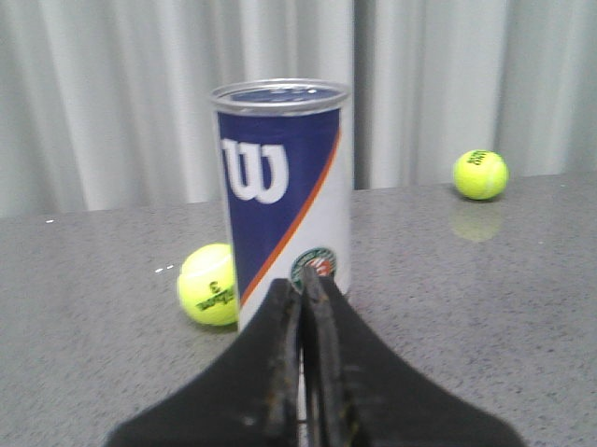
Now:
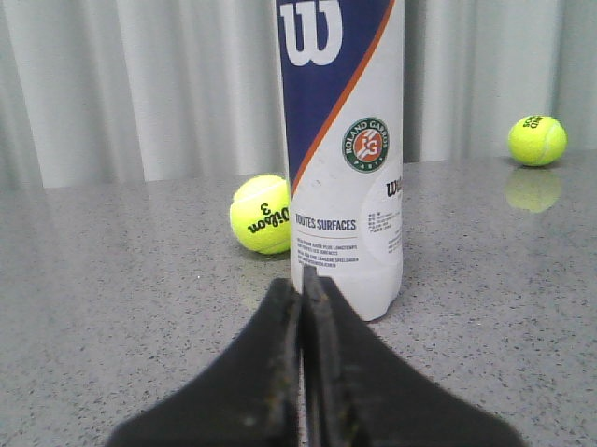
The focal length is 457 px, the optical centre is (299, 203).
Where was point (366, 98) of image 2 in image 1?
[312, 232]
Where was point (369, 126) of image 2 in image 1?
[316, 255]
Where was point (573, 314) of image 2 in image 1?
[505, 405]
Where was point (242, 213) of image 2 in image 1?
[190, 289]
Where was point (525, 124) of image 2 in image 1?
[469, 160]
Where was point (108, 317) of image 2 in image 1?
[52, 418]
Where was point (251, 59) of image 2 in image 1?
[199, 87]
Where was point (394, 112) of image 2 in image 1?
[340, 237]
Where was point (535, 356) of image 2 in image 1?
out of view
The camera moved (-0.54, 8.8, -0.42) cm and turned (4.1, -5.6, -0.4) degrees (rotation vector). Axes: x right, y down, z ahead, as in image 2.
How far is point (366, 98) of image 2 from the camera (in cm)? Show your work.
Same point in image 1: (312, 232)
Lens distortion: small
Corrected for the turn = (312, 232) rotated by (-4.1, 5.6, 0.4) degrees = (357, 266)
Disparity in y = 266 - 98 = 168 px
Pixels from centre = 266 - 203 = 63 px
Depth = (focal length * move down - pixels from centre * move ahead) / disparity = (457 * 8.8 - 63 * (-0.42)) / 168 = (4021.6 - (-26.46)) / 168 = 4048.06 / 168 = 24.1 cm
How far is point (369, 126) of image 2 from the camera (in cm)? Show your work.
Same point in image 1: (316, 255)
Lens distortion: small
Corrected for the turn = (316, 255) rotated by (-4.1, 5.6, 0.4) degrees = (361, 289)
Disparity in y = 289 - 126 = 163 px
Pixels from centre = 289 - 203 = 86 px
Depth = (focal length * move down - pixels from centre * move ahead) / disparity = (457 * 8.8 - 86 * (-0.42)) / 163 = (4021.6 - (-36.12)) / 163 = 4057.72 / 163 = 24.9 cm
